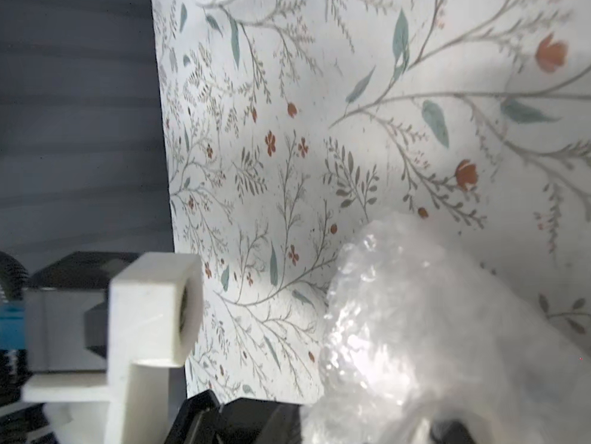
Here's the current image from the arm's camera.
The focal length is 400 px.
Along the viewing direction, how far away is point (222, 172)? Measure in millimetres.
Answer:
~389 millimetres
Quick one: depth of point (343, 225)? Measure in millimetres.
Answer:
~236 millimetres
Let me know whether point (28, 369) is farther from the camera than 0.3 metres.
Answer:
nope
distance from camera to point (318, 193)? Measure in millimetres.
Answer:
~255 millimetres
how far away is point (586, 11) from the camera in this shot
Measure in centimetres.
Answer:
~10.8 centimetres
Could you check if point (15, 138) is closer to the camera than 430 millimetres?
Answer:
nope
